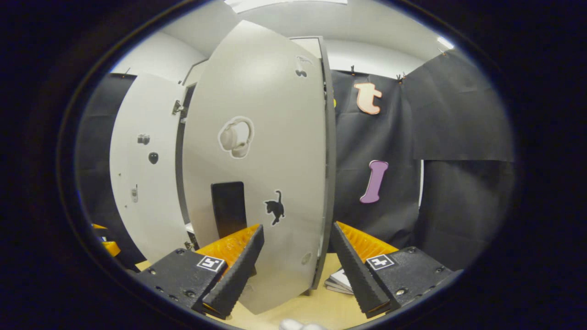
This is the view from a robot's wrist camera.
Tell me if the point at column 322, row 202 is beyond 200 mm from the camera.
A. Yes
B. No

A

What distance separates the point at column 329, row 275 from the camera?
A. 1151 mm
B. 538 mm

B

How much distance separates the camera from the point at column 408, row 139?
A. 356 mm
B. 703 mm

B

Is the point at column 407, row 180 at a shallower depth than the point at column 322, row 235?
A. No
B. Yes

A

Depth of the point at column 337, row 70 from the viewer?
A. 80 mm
B. 760 mm
C. 169 mm
D. 358 mm

B

